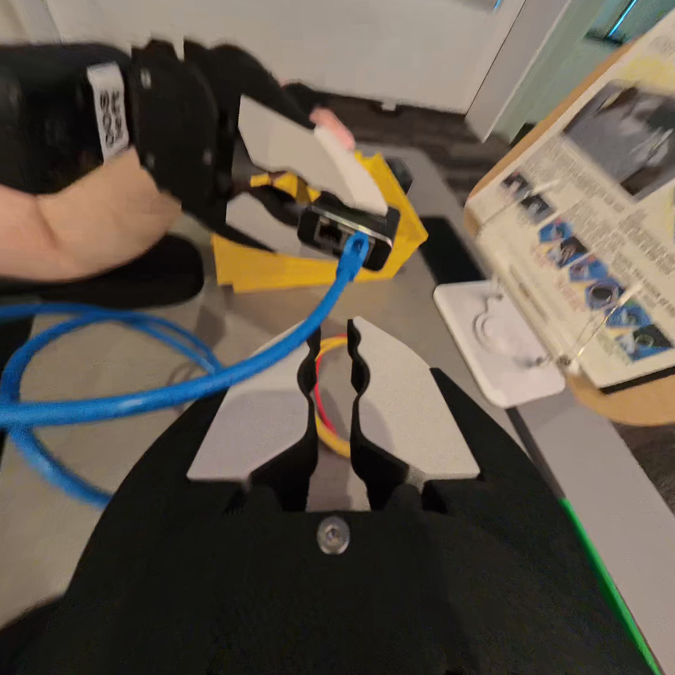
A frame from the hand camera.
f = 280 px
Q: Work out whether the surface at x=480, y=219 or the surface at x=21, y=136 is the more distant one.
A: the surface at x=480, y=219
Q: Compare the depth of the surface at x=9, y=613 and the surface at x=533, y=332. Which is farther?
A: the surface at x=533, y=332
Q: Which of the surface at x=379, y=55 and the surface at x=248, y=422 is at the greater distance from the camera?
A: the surface at x=379, y=55
